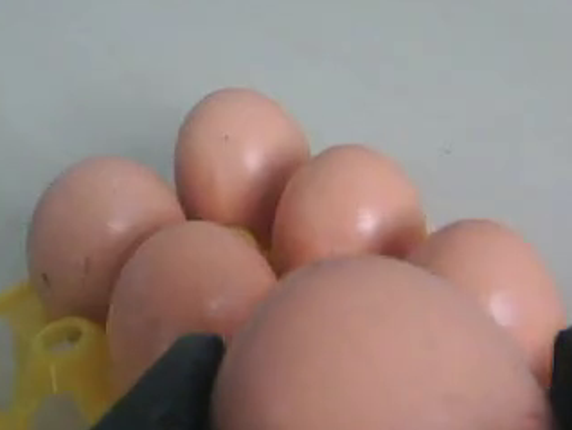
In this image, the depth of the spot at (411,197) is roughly 227 millimetres.
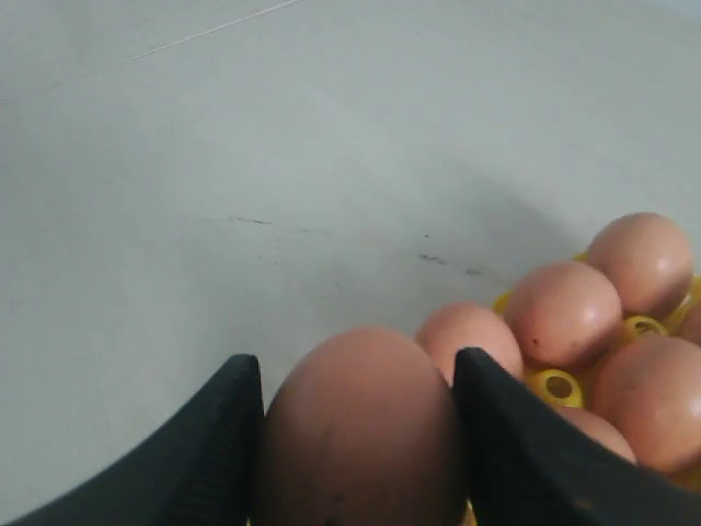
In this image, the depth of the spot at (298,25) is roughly 530 millimetres.
